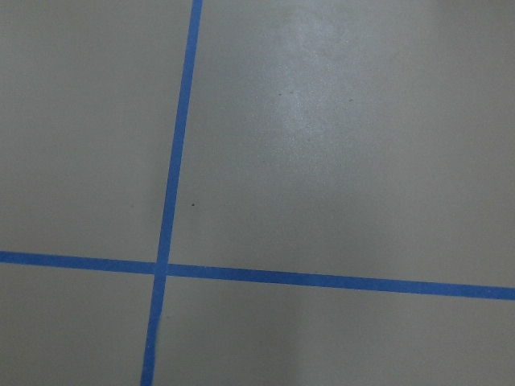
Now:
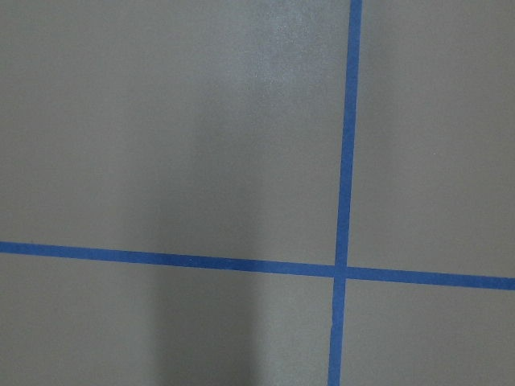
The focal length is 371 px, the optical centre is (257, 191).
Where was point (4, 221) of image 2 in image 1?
[279, 250]
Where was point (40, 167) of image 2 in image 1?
[317, 195]
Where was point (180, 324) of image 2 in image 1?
[479, 362]
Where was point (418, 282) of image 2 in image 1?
out of view
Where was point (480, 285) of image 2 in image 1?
out of view
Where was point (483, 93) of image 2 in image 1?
out of view
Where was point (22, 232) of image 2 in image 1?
[300, 262]
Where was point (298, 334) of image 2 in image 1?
out of view
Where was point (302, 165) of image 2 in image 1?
out of view
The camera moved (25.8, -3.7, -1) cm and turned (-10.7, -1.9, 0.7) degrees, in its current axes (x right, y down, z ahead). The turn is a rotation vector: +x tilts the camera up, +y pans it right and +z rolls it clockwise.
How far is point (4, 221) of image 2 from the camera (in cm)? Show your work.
Match in image 1: (279, 250)
Lens distortion: small
With the camera's turn undone = (279, 250) rotated by (10.7, 1.9, -0.7) degrees = (291, 180)
Parallax in x = 291 - 4 = 287 px
Pixels from centre = 291 - 257 = 34 px
Depth = (focal length * move right - pixels from centre * move ahead) / parallax = (371 * 25.8 - 34 * (-1)) / 287 = (9571.8 - (-34)) / 287 = 9605.8 / 287 = 33.5 cm
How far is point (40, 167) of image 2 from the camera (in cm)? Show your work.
Match in image 1: (317, 195)
Lens distortion: small
With the camera's turn undone = (317, 195) rotated by (10.7, 1.9, -0.7) degrees = (330, 124)
Parallax in x = 330 - 40 = 290 px
Pixels from centre = 330 - 257 = 73 px
Depth = (focal length * move right - pixels from centre * move ahead) / parallax = (371 * 25.8 - 73 * (-1)) / 290 = (9571.8 - (-73)) / 290 = 9644.8 / 290 = 33.3 cm
